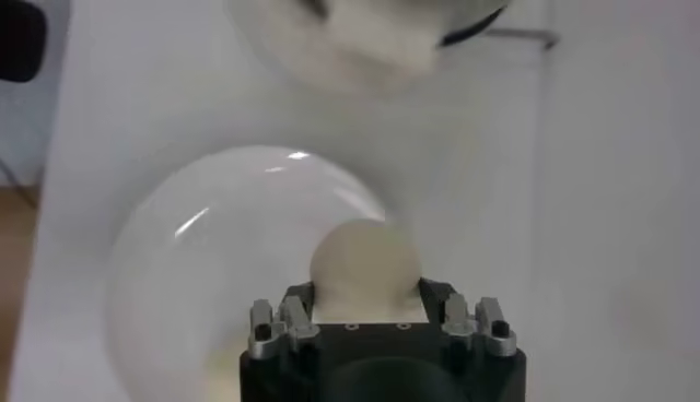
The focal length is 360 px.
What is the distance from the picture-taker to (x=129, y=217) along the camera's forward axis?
361 millimetres

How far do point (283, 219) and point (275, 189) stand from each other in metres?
0.03

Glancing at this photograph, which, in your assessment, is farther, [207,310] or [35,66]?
[35,66]

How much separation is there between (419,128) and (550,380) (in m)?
0.37

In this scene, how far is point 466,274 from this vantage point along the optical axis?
478 mm

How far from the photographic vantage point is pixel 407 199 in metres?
0.46

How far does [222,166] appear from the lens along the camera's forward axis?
366mm

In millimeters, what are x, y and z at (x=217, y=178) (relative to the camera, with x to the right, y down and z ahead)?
(-139, -30, 368)

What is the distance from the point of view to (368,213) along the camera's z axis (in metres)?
0.42

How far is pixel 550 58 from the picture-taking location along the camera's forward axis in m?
0.53

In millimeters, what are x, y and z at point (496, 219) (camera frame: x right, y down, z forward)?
(197, 16, 495)

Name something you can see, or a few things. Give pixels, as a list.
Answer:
- bun (364,262)

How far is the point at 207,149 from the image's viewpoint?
1.270 ft

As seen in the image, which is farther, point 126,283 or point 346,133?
point 346,133

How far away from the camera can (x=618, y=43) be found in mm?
441

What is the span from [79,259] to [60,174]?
0.277ft

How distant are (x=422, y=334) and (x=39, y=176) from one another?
1.01 meters

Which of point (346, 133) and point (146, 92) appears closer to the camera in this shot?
point (146, 92)
